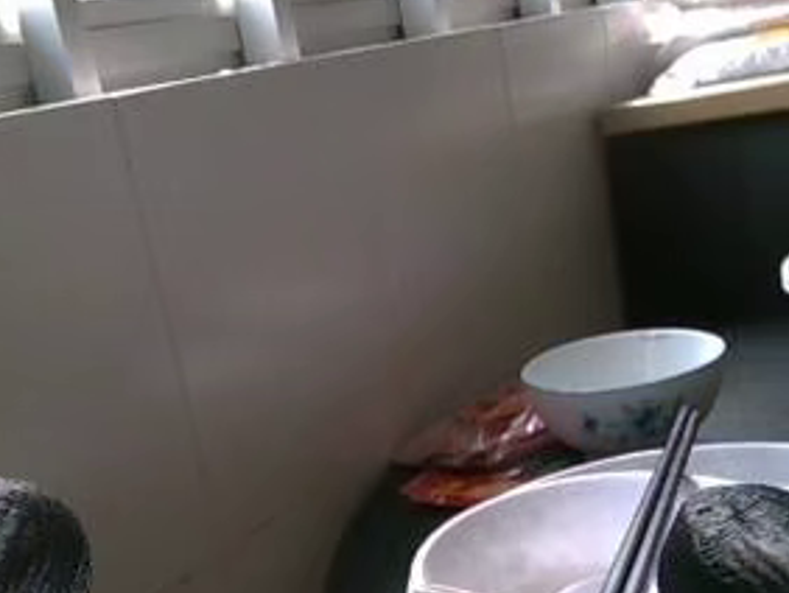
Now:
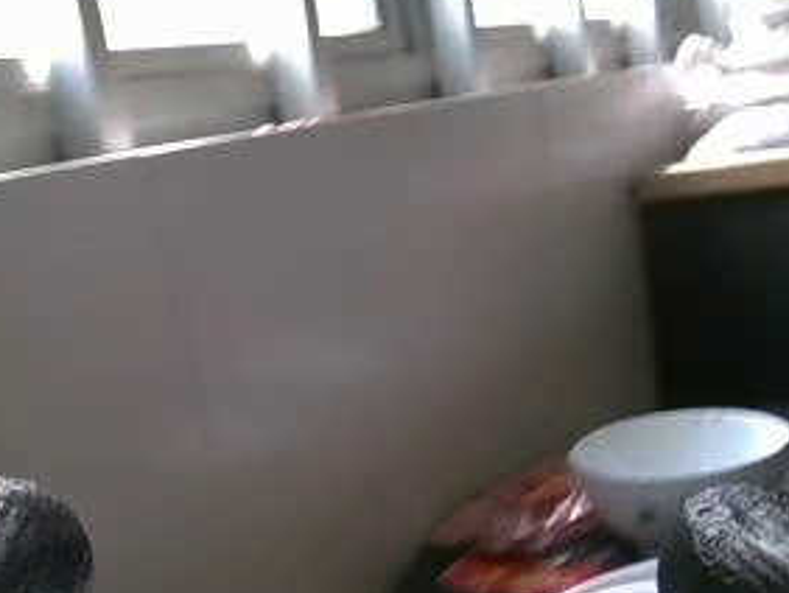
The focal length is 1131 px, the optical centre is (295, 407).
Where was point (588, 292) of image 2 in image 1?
[551, 224]
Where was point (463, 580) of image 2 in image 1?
[423, 492]
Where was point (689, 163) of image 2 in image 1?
[651, 96]
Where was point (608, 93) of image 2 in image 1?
[571, 31]
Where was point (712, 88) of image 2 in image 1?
[675, 22]
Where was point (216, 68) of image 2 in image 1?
[183, 15]
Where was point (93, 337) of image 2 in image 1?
[66, 267]
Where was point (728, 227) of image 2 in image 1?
[687, 158]
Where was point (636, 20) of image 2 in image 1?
out of view
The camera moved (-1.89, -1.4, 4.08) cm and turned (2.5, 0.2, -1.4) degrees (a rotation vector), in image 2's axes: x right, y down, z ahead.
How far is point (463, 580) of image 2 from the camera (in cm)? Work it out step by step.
Same point in image 1: (423, 492)
Lens distortion: small
Corrected for the turn = (423, 492) rotated by (-2.5, -0.2, 1.4) degrees = (417, 545)
Disparity in x = 417 - 463 = -46 px
Pixels from centre = 417 - 295 = 122 px
Depth = (focal length * move right - pixels from centre * move ahead) / disparity = (1131 * (-1.89) - 122 * 4.08) / (-46) = (-2137.59 - 497.76) / (-46) = -2635.35 / (-46) = 57.3 cm
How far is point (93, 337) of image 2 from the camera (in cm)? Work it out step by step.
Same point in image 1: (66, 267)
Lens distortion: small
Corrected for the turn = (66, 267) rotated by (-2.5, -0.2, 1.4) degrees = (66, 311)
Disparity in x = 66 - 93 = -27 px
Pixels from centre = 66 - 295 = -229 px
Depth = (focal length * move right - pixels from centre * move ahead) / disparity = (1131 * (-1.89) - (-229) * 4.08) / (-27) = (-2137.59 - (-934.32)) / (-27) = -1203.27 / (-27) = 44.6 cm
